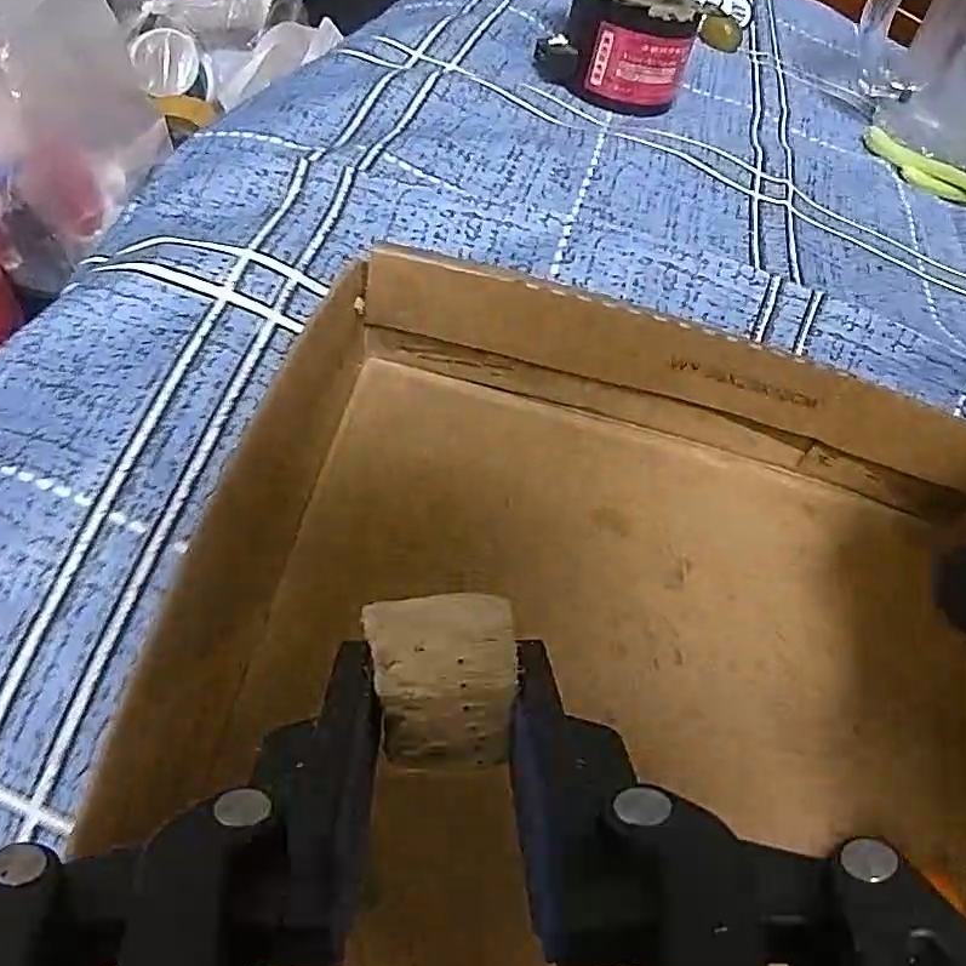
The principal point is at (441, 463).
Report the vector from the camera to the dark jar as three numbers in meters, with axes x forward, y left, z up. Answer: (0.266, -0.079, 0.178)
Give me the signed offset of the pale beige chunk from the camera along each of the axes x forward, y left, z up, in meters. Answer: (0.103, 0.000, -0.028)
